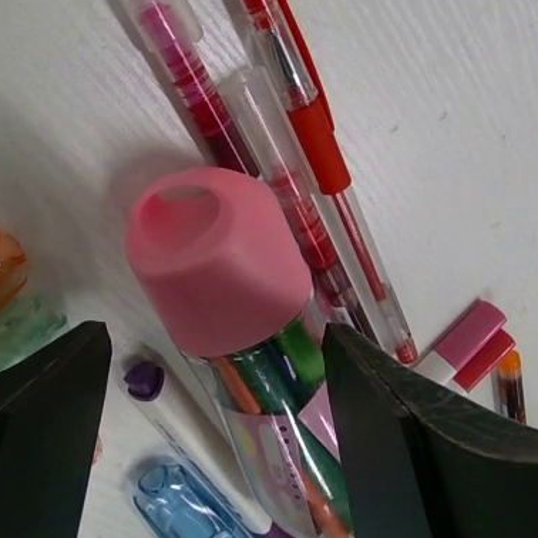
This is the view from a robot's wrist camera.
Prompt: Distance of the orange-ended pen at (281, 47) from the gripper fingertips? (in centimetres) Round it.
Response: 8 cm

